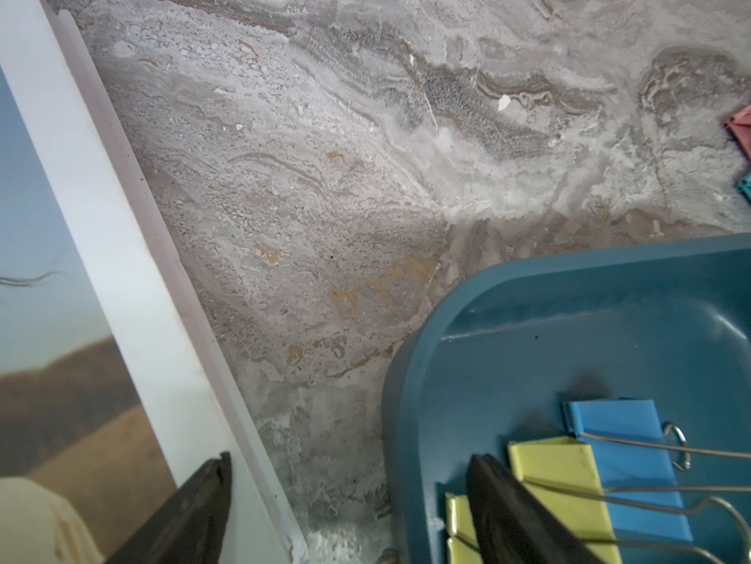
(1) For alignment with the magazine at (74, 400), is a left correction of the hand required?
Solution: Yes.
